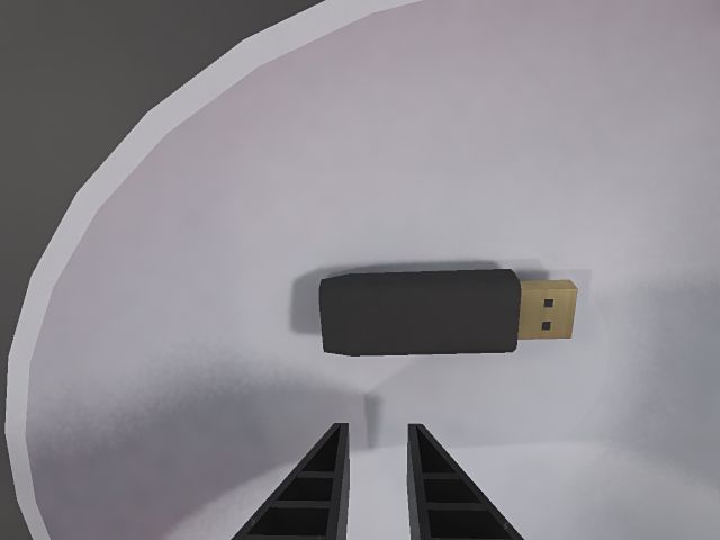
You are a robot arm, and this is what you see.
what's the real distance the USB stick at <441, 312> to the bowl at <392, 176>
A rough figure will do. Approx. 29 millimeters.
farther from camera: the spot at <117, 248> or the USB stick at <441, 312>? The USB stick at <441, 312>.
Ranking the spot at <182, 90> and the bowl at <392, 176> by distance from the camera, which comes out farther? The bowl at <392, 176>.
Which is the more faraway one, the spot at <359, 529> or the spot at <54, 197>? The spot at <359, 529>.
Measure the spot at <287, 371> to the spot at <54, 197>, straight line. A rough figure will do. Approx. 65 millimeters.
Could you check if the spot at <272, 290> is closer to the camera than 210 millimeters? (yes/no) Yes.
